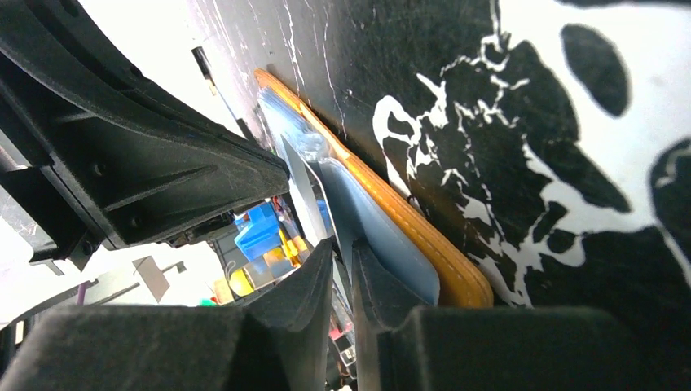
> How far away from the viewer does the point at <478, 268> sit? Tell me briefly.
The point at <478, 268> lies at roughly 0.076m from the camera.
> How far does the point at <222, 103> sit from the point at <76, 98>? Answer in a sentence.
The direct distance between the point at <76, 98> and the point at <222, 103> works out to 0.618m.
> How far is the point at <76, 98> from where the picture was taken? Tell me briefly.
The point at <76, 98> sits 0.122m from the camera.
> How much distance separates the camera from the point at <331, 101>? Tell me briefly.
The scene depth at the point at <331, 101> is 0.110m.
